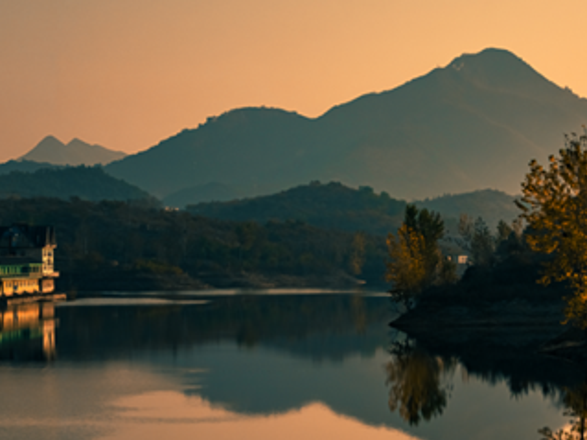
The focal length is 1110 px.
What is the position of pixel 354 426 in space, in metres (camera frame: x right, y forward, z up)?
(2.82, 50.81, -9.57)

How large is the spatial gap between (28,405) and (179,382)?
13.4m

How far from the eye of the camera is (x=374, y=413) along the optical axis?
5505 centimetres

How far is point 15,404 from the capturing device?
58.0 m

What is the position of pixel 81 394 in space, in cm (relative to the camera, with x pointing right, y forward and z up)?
(-1176, 6217, -979)

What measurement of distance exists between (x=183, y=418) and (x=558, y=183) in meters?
29.8

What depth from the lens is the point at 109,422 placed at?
170 feet

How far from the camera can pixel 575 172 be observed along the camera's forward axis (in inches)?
2708

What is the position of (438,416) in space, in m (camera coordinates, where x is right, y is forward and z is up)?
(6.98, 52.39, -9.46)

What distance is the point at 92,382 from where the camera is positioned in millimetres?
68882

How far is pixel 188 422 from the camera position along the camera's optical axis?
51935 millimetres

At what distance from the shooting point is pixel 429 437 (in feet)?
154

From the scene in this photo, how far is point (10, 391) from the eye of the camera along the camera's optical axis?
209ft

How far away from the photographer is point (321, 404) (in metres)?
58.8

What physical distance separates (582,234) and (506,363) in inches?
444
